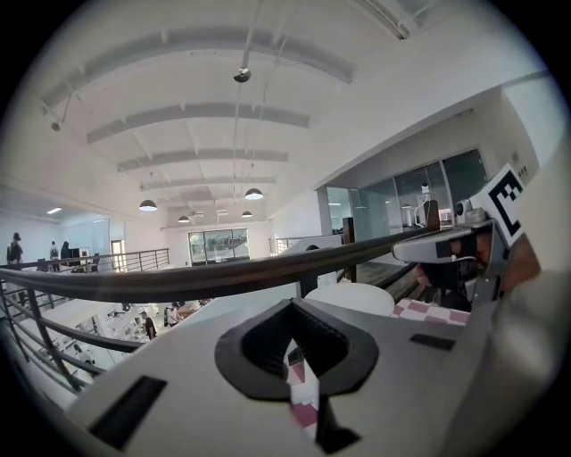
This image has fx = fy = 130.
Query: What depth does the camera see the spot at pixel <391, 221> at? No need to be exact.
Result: ~11 feet.
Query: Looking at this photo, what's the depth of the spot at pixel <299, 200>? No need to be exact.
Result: ~14 feet.
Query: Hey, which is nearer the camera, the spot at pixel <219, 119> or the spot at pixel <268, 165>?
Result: The spot at pixel <219, 119>.
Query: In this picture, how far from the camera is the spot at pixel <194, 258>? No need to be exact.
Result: ~16 feet.
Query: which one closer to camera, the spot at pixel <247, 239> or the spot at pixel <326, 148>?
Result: The spot at pixel <326, 148>.
